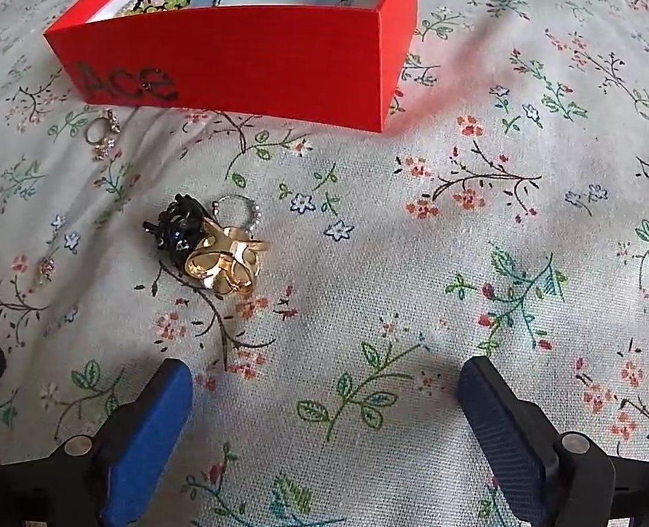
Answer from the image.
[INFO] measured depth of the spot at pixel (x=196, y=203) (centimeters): 12.7
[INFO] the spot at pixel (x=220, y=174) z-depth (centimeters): 15.0
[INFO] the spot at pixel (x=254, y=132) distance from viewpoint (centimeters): 15.7
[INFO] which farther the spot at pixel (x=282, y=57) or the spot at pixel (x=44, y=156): spot at pixel (x=44, y=156)
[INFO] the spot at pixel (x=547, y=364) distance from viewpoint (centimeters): 11.3
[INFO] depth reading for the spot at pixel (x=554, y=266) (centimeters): 12.5
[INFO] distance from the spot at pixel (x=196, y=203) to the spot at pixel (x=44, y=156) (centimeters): 13.2
